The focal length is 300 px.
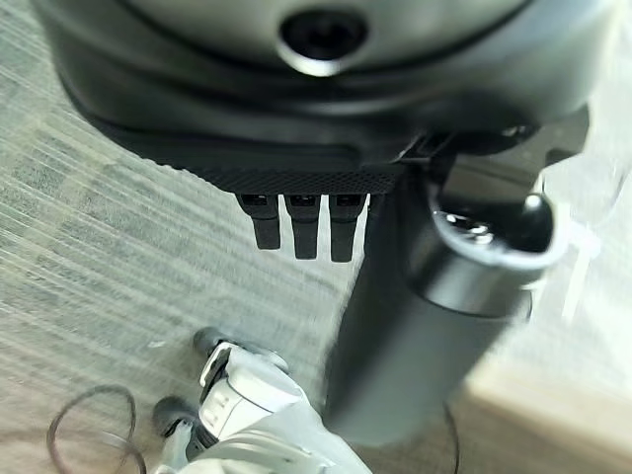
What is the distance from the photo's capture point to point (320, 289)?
71.0 cm

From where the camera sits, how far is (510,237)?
0.058 meters

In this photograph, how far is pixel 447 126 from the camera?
0.051 meters

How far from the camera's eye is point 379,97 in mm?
46

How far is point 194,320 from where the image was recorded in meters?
0.630

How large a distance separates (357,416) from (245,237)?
0.616 meters

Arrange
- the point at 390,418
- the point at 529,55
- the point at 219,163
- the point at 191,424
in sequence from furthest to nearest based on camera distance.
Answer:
the point at 191,424 → the point at 390,418 → the point at 219,163 → the point at 529,55

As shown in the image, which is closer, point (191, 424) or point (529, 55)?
point (529, 55)

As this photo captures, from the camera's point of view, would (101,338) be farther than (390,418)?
Yes

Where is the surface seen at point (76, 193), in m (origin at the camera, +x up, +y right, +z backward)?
(0.112, -0.499, -0.587)

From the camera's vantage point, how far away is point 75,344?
57.1 cm

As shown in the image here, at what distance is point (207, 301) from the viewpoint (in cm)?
63.9

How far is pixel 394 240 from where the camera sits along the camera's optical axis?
2.56 inches

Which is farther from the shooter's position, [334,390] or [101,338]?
[101,338]

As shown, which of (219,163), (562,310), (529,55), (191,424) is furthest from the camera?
(562,310)

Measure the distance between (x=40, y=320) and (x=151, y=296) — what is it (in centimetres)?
19.0

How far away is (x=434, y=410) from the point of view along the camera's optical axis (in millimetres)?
83

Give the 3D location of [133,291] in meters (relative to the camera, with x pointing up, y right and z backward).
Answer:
(-0.084, -0.395, -0.603)

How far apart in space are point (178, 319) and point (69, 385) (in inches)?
8.64

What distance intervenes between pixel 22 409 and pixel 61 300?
208mm

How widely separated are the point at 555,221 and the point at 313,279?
658mm

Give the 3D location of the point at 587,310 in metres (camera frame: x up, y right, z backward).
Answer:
(-0.195, 0.823, -0.960)

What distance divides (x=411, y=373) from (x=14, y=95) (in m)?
0.868
